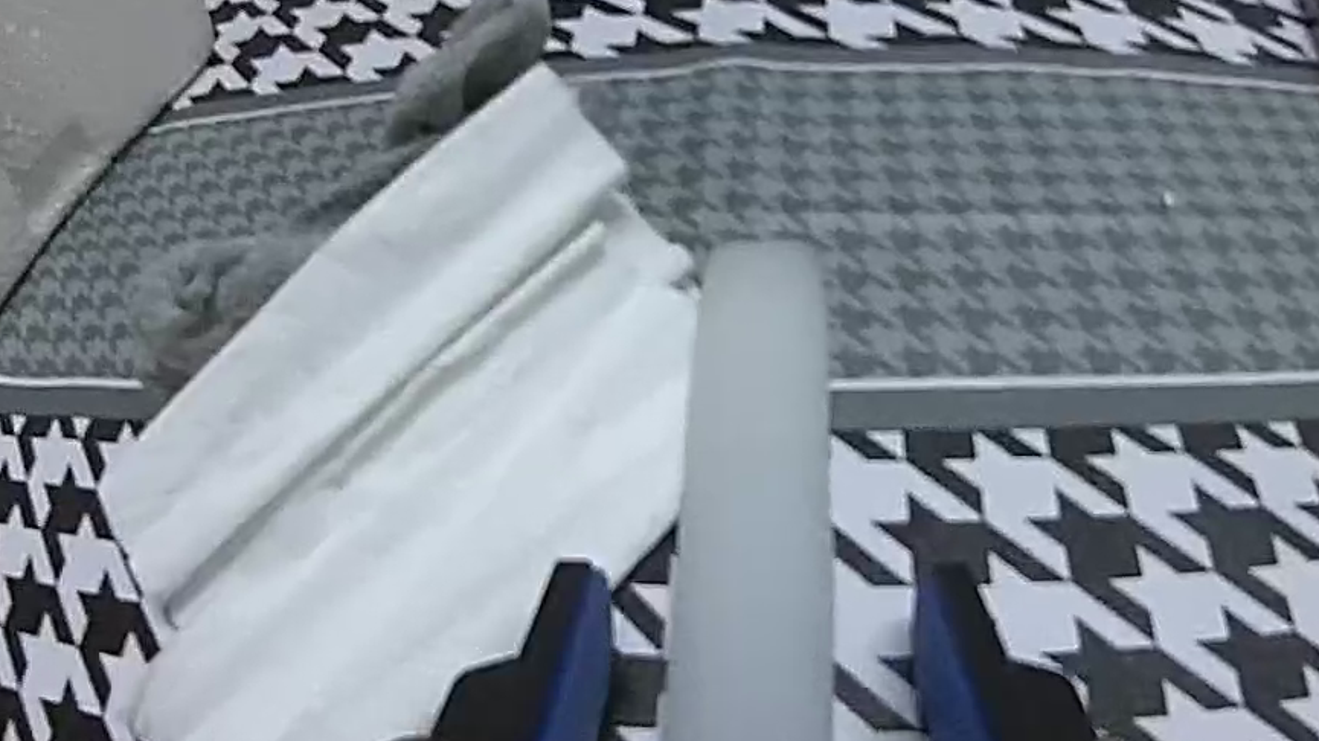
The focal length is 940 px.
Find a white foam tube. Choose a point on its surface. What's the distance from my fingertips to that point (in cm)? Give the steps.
Where the fingertips would meet: at (767, 604), depth ≈ 12.9 cm
White foam tube: at (744, 723), depth ≈ 11.6 cm
Ahead = object depth - fingertip depth = 11.6 - 12.9 = -1.3 cm
Right of the fingertips ≈ -0.3 cm
Down from the fingertips ≈ 1.3 cm
Straight-line distance = √(ahead² + right² + down²) = √((-1.3)² + (-0.3)² + 1.3²) = 1.9 cm
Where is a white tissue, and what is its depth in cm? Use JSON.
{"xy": [449, 413], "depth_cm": 14.9}
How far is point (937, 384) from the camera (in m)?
0.16
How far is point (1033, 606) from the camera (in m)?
0.13
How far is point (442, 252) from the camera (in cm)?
15.7
